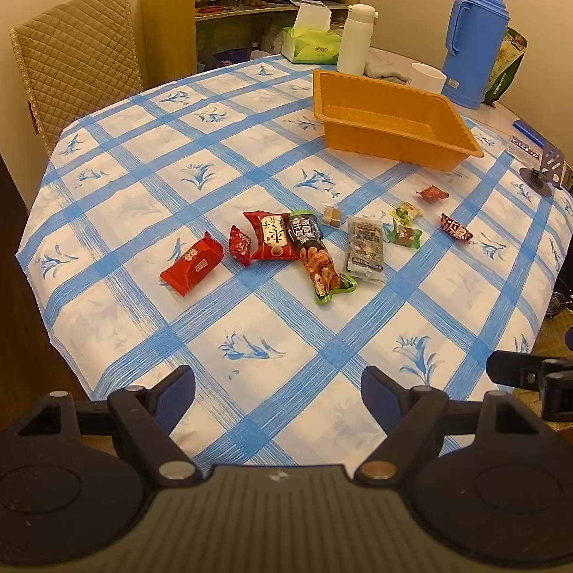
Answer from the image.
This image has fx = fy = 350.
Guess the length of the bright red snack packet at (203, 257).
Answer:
Roughly 0.065 meters
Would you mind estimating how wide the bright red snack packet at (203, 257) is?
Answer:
Roughly 0.030 meters
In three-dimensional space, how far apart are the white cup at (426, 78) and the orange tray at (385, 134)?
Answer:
Roughly 0.307 meters
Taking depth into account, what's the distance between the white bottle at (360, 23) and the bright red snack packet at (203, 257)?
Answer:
Roughly 0.667 meters
